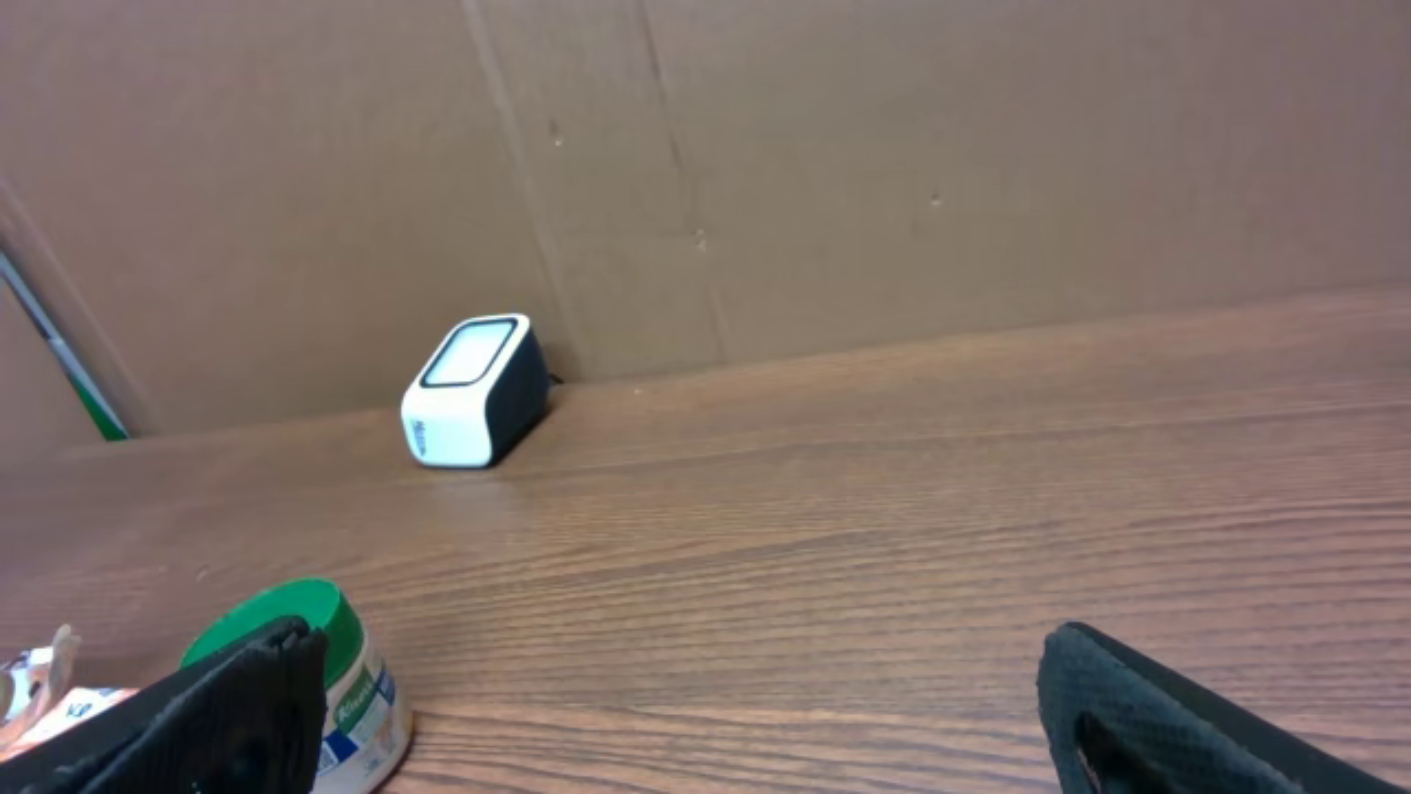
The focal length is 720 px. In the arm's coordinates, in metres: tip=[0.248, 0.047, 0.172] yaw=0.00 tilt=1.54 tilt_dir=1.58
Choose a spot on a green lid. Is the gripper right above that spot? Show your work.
Green lid: at (311, 598)
Going straight down, the gripper lands: below the picture
Offset right in the picture ≈ -0.200 m
Offset up in the picture ≈ 0.170 m
Picture right, in the arm's axes = (cos(yaw), sin(yaw)) = (cos(0.00), sin(0.00)) = (1.000, 0.000)
Picture up, in the arm's axes = (-sin(yaw), cos(yaw)) = (0.000, 1.000)
Move = offset right * picture right + offset up * picture up = -0.200 * (1.000, 0.000) + 0.170 * (0.000, 1.000) = (-0.200, 0.170) m
Target = tip + move = (0.248, 0.047) + (-0.200, 0.170) = (0.048, 0.217) m
Length of the move = sqrt((-0.200)^2 + 0.170^2) = 0.262 m
Lined up (within 0.02 m)? 0.262 >= 0.02, so no
